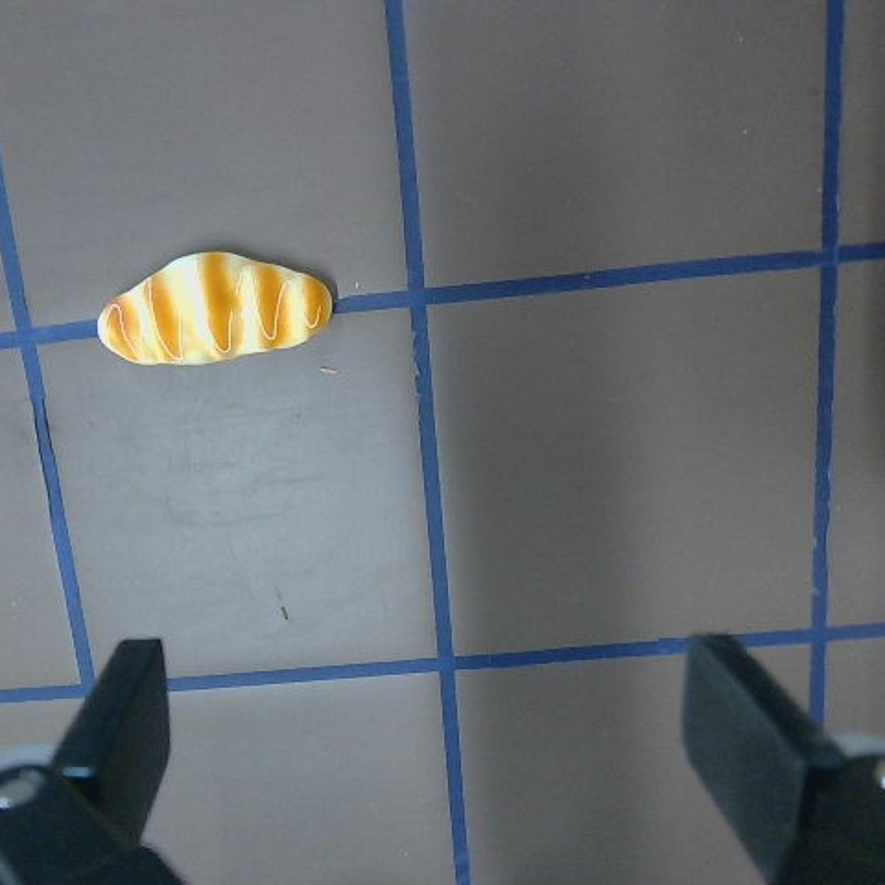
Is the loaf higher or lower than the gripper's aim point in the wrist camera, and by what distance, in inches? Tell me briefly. Go 1.6in up.
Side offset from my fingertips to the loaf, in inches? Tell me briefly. Best guess: 4.1in left.
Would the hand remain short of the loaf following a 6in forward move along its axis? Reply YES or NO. YES
